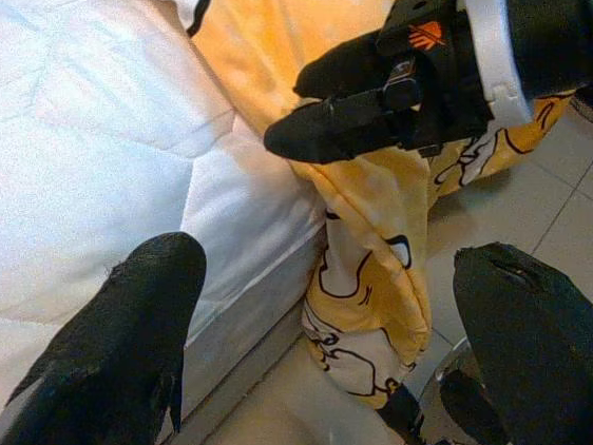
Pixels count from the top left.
(1) Distance, the surface at (161, 147) to the surface at (133, 417)?
1: 7.9 inches
2: 15.7 inches
3: 4.0 inches
4: 30.9 inches
Solution: 1: 7.9 inches
(2) Which is the closer of the two, the surface at (64, 228) or the surface at (298, 206)?
1: the surface at (298, 206)
2: the surface at (64, 228)
Solution: 2: the surface at (64, 228)
(3) How far does the camera sit from the surface at (161, 147)?
1: 5.2 inches
2: 2.8 inches
3: 9.7 inches
Solution: 3: 9.7 inches
(4) Need to know the nearer one: the surface at (416, 253) or the surface at (524, 16).
1: the surface at (524, 16)
2: the surface at (416, 253)
Solution: 1: the surface at (524, 16)
(5) depth of the surface at (591, 118) relative to the surface at (133, 417), how much more
1: 62.4 inches
2: 42.6 inches
Solution: 2: 42.6 inches
(6) How far from the surface at (298, 206) is the surface at (524, 16)?
1: 14.2 inches
2: 7.9 inches
Solution: 2: 7.9 inches
